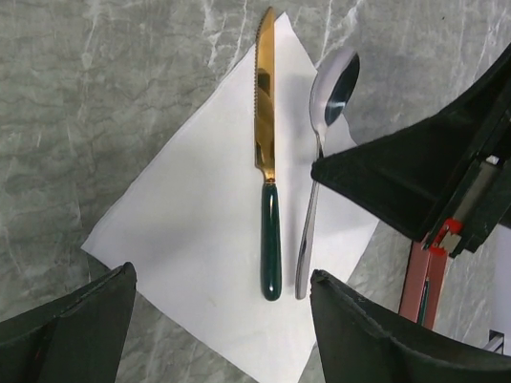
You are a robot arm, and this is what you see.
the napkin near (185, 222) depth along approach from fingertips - 6.8 centimeters
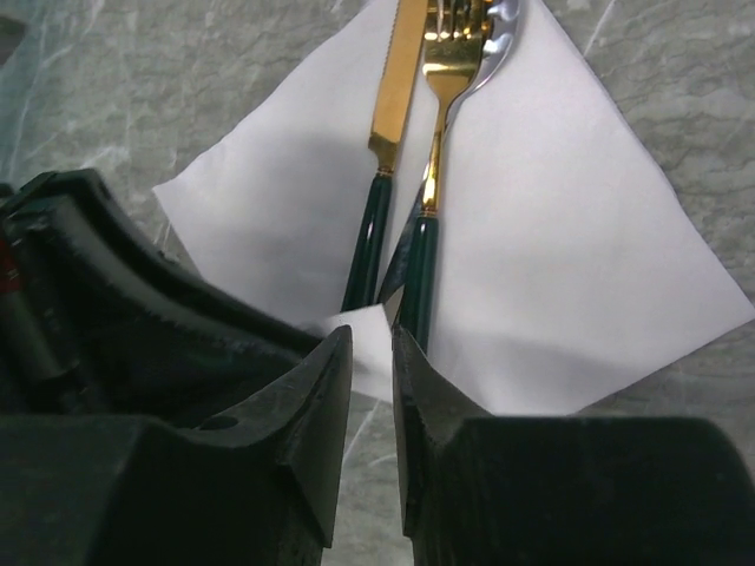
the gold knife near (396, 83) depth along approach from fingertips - 12.1 centimeters
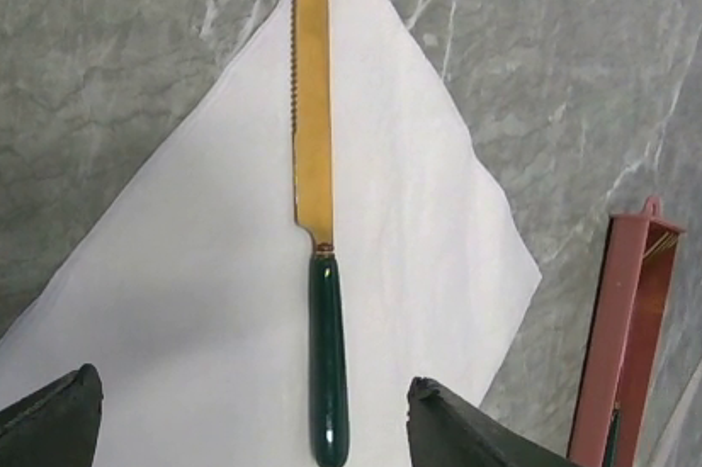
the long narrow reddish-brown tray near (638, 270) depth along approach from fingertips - 17.6 centimeters
